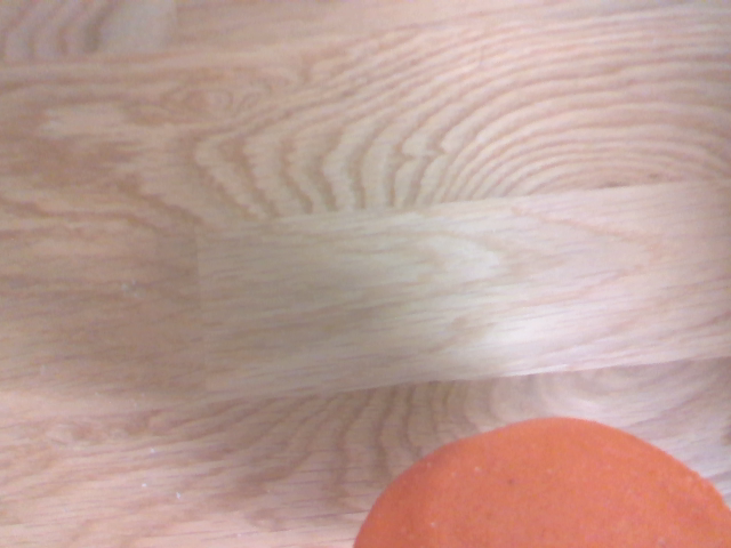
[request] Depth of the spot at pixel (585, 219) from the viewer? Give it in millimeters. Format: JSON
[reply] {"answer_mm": 193}
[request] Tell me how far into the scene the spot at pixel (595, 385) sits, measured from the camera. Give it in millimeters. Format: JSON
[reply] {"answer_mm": 190}
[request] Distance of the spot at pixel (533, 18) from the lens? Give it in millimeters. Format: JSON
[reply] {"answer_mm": 196}
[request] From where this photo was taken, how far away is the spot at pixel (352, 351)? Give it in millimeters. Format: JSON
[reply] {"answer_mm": 189}
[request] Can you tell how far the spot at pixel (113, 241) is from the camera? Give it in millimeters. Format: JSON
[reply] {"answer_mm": 189}
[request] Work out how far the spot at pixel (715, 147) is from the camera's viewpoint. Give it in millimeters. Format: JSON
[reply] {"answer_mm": 195}
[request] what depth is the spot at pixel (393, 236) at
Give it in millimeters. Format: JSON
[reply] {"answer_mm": 191}
